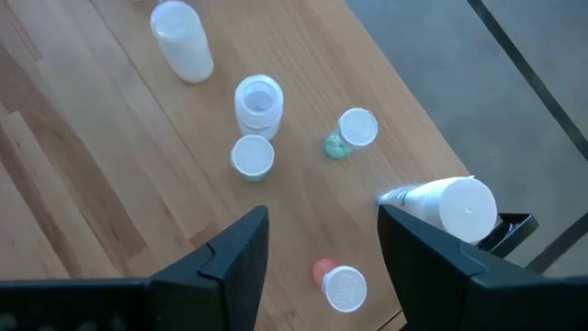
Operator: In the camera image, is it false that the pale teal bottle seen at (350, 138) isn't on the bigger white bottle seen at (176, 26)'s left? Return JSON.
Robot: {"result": "no"}
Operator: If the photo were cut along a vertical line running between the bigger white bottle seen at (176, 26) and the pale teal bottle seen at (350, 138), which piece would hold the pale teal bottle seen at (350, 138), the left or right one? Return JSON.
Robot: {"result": "right"}
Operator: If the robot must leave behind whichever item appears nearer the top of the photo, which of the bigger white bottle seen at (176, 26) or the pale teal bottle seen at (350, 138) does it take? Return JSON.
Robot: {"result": "the pale teal bottle"}
